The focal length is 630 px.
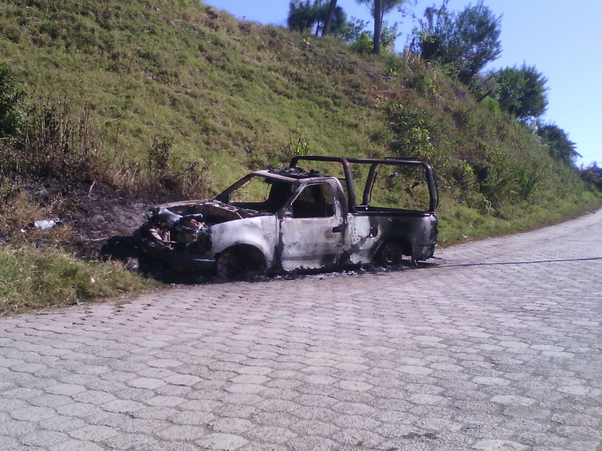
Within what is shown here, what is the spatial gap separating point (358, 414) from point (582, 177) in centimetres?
4731

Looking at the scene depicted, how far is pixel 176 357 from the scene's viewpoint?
555cm

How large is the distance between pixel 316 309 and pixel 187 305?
5.25ft

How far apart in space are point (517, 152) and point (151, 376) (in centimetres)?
3015

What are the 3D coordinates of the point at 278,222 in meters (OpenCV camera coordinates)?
(-0.35, -0.04, 9.49)

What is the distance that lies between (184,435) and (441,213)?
16118 millimetres

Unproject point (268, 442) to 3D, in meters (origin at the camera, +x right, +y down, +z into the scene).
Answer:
(-0.20, 1.34, 3.86)

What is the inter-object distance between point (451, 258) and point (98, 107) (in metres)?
8.72

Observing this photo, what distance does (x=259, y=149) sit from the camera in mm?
17239

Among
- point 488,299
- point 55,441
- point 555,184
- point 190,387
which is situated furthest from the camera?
point 555,184

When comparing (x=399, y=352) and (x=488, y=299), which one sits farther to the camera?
(x=488, y=299)

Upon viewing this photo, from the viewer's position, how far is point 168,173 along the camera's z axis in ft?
41.3

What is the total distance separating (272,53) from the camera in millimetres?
26194

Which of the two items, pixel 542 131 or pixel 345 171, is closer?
pixel 345 171

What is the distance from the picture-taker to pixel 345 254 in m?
10.5

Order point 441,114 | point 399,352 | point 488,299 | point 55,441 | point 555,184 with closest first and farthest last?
1. point 55,441
2. point 399,352
3. point 488,299
4. point 441,114
5. point 555,184

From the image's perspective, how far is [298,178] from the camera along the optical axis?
1041cm

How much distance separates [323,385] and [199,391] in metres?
0.97

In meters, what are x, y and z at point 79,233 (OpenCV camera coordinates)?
(-3.44, 0.13, 9.65)

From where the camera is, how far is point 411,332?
6671 mm

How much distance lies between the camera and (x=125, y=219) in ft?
34.6

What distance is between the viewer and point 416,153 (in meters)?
23.5

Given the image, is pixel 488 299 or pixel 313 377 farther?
pixel 488 299
